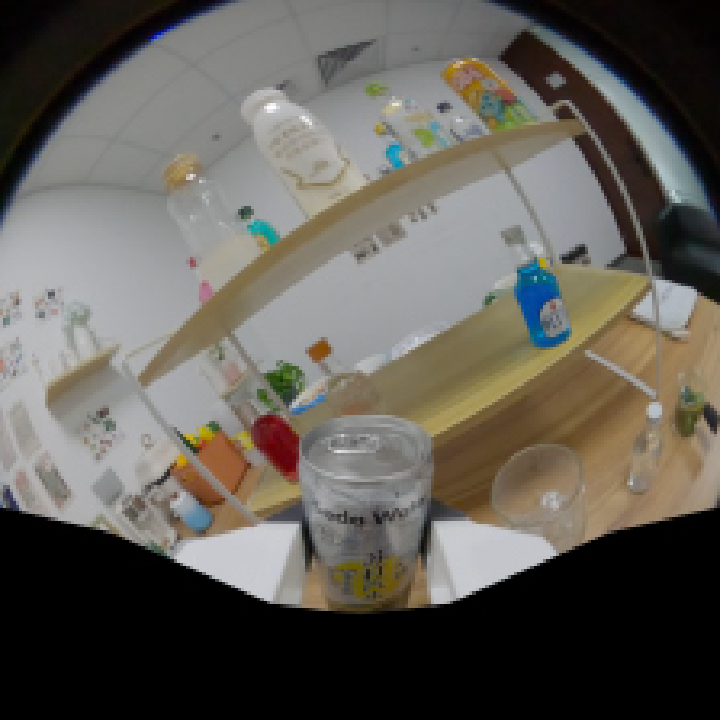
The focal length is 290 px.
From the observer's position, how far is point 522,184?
63.14 inches

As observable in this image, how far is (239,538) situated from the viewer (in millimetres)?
81

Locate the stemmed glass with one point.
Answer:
(538, 483)

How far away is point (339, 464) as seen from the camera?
95 mm

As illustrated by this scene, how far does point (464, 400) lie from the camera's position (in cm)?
21.1

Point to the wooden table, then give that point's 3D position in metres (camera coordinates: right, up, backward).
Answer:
(483, 377), at (0.103, -0.013, -0.219)

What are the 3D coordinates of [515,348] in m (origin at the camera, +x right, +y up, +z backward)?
(0.139, 0.012, -0.225)

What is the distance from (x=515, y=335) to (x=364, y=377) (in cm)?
15.4

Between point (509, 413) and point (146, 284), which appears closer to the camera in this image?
point (509, 413)

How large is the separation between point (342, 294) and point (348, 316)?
17.0 centimetres

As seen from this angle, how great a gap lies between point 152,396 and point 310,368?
1.31 meters

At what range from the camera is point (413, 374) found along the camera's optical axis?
31.0 cm

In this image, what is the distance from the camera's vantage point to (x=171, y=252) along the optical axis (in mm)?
1431

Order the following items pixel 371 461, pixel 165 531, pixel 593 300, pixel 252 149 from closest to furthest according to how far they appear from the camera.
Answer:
1. pixel 371 461
2. pixel 593 300
3. pixel 165 531
4. pixel 252 149

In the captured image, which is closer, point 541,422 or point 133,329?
point 541,422

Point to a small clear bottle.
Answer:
(647, 451)

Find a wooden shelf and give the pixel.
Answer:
(387, 200)

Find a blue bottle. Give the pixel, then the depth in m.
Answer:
(541, 306), 0.178 m

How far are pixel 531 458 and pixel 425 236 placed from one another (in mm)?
1936

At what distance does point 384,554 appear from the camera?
3.52 inches

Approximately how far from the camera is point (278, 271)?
0.19 metres

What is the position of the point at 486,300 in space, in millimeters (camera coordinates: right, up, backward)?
(310, 151, -628)
